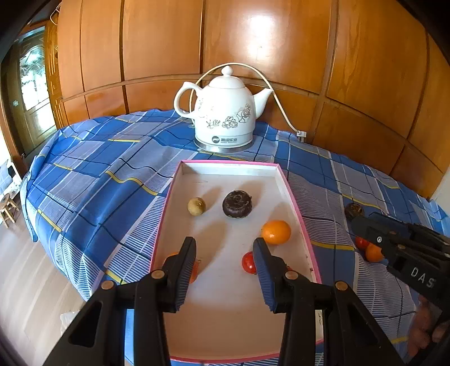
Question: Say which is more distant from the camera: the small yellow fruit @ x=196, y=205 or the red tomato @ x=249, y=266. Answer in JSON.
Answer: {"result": "small yellow fruit"}

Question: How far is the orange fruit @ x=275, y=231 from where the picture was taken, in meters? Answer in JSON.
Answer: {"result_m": 0.208}

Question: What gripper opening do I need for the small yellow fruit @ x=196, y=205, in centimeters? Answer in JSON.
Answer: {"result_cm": 2.6}

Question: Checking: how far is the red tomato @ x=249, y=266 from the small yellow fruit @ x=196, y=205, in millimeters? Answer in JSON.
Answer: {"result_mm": 111}

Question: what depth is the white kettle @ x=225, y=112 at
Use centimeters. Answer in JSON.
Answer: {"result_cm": 33.3}

